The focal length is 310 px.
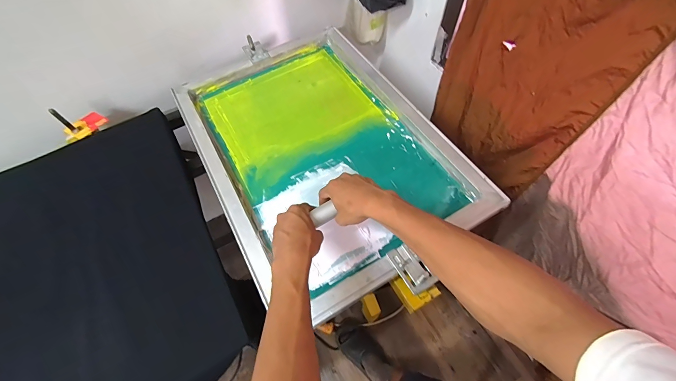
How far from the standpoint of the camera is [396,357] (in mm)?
1248

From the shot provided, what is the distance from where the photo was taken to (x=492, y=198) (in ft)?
1.890

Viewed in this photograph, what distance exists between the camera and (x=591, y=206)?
2.021ft

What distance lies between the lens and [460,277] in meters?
0.330

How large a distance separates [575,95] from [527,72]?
13.5cm

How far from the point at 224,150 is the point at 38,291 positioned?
41.6cm

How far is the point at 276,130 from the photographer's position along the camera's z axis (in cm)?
72.1

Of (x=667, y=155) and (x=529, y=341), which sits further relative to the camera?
(x=667, y=155)

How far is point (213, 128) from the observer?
0.731 m

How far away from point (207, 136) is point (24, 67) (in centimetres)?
50.2

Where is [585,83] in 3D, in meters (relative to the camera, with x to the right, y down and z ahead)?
(0.449, -0.194, 0.562)

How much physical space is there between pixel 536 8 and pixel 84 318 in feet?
3.255

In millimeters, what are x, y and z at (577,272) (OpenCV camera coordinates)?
(538, 184, 695)

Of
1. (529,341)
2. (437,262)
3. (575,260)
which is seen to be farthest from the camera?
(575,260)

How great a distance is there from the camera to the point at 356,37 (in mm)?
1057

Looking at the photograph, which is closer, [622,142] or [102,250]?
[622,142]

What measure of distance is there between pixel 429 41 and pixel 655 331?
82.6cm

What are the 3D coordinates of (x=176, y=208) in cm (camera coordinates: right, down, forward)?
(-34.2, 3.7, 65.8)

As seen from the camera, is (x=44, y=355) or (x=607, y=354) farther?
(x=44, y=355)

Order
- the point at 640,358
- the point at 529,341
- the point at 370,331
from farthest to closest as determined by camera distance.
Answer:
1. the point at 370,331
2. the point at 529,341
3. the point at 640,358

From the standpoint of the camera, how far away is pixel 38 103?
2.611 ft

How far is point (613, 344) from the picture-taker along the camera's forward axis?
23.0 centimetres

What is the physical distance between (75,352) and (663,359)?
0.712 metres
